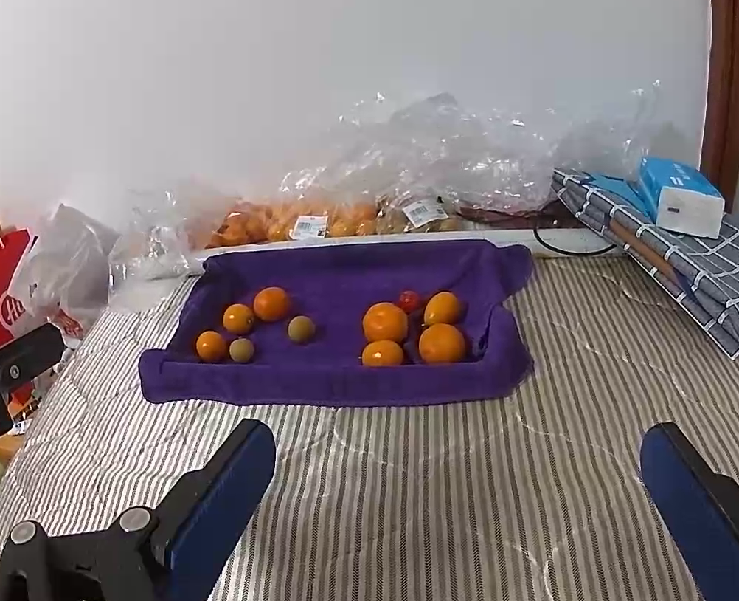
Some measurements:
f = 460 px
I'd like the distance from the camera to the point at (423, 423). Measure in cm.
36.1 cm
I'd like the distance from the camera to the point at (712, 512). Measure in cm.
6.2 cm
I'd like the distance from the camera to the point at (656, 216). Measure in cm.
45.9 cm
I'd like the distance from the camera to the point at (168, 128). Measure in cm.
66.8 cm
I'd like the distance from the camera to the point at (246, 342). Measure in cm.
44.9 cm
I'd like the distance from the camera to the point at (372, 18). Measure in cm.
55.2 cm
